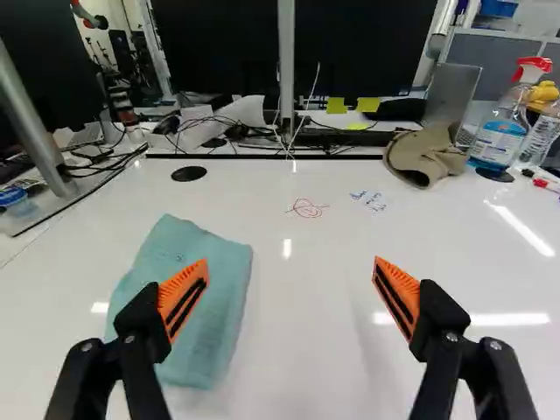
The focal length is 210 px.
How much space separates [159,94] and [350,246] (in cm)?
613.8

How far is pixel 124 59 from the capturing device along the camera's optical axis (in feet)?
14.334

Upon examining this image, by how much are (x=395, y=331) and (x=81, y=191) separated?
0.769 metres

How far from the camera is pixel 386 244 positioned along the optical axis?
13.87 inches

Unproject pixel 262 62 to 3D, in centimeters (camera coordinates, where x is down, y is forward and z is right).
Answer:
(-45.6, 61.0, -7.6)

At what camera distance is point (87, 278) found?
0.287 meters

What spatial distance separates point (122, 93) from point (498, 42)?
2.924 m

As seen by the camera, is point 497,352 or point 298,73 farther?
point 298,73

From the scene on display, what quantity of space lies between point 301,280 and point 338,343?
3.55 inches

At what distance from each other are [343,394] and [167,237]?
28.4 cm

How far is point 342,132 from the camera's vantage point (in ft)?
2.359

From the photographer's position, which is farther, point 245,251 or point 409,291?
point 245,251

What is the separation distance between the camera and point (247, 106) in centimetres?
76.0

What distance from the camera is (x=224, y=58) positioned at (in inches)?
23.83

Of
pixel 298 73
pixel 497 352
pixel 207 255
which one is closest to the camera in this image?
pixel 497 352

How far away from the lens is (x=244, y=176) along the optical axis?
21.36 inches

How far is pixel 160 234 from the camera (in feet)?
0.982

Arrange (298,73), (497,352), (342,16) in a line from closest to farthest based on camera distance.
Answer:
(497,352) < (342,16) < (298,73)

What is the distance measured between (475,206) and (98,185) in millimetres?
939

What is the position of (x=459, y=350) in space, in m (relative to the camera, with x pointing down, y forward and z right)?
(0.064, 0.097, 0.082)

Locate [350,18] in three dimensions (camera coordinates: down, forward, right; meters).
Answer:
(-0.525, 0.541, 0.165)

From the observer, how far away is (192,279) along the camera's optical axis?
15.3 centimetres
